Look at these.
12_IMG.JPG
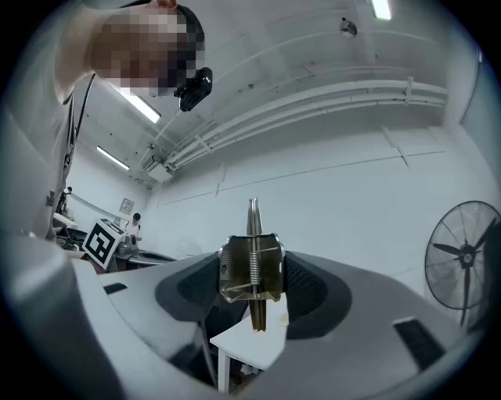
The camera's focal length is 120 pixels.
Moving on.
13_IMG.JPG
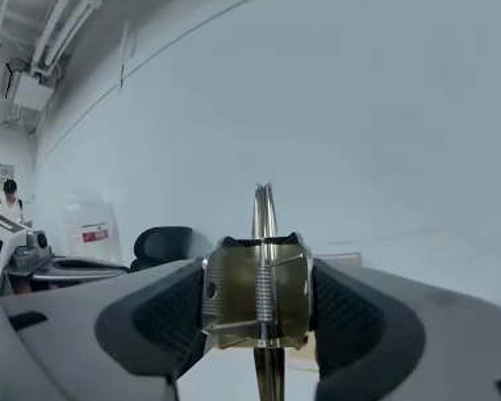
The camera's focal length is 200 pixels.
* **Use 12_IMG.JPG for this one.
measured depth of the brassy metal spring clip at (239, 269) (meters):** 0.09
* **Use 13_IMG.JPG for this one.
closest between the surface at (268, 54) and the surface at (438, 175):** surface at (438, 175)
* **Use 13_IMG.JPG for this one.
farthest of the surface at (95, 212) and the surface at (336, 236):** surface at (95, 212)
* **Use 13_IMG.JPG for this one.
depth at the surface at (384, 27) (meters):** 0.44
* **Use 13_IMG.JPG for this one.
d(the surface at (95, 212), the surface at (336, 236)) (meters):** 1.33
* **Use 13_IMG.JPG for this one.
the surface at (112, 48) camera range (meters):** 1.27
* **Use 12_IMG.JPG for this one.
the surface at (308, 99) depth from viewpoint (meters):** 1.07
